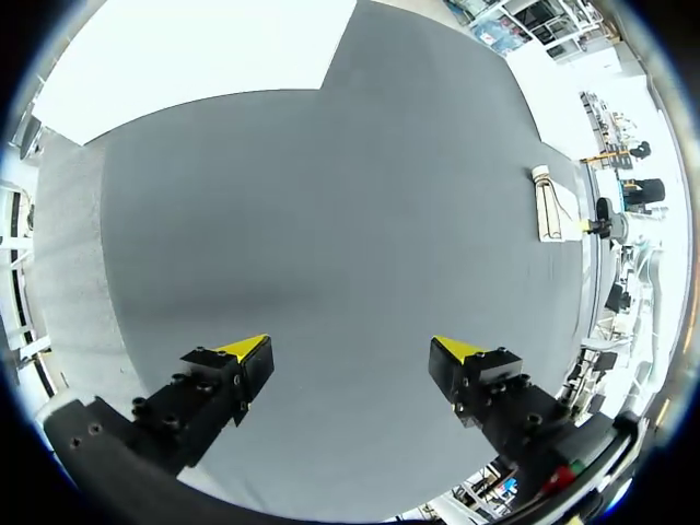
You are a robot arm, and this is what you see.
Given 600 mm, is pixel [453, 92] nearer the camera than that? True or false?
=> True
In this photo, does pixel [224, 142] lie less than 500 mm from the point the shot was taken from? True or false?
=> True
how far is pixel [366, 151] from pixel [522, 260] in real life
(Unit: millimeters) Tell me briefly.
=> Around 359 mm, point to point.
how far between pixel [508, 388] and pixel [350, 278]
(Unit: millimeters) Tell me briefly.
=> Approximately 210 mm.
Could you estimate how far pixel [522, 260] is from the camera, in millimeters? Tell me briefly.
=> 362 mm.
Give me the depth of pixel [366, 151]. (Unit: millimeters) Tell me briefly.
=> Approximately 258 mm.
Tell me the distance between pixel [224, 142] and pixel [453, 92]. (Unit: millimeters) Tell me briefly.
=> ~379 mm
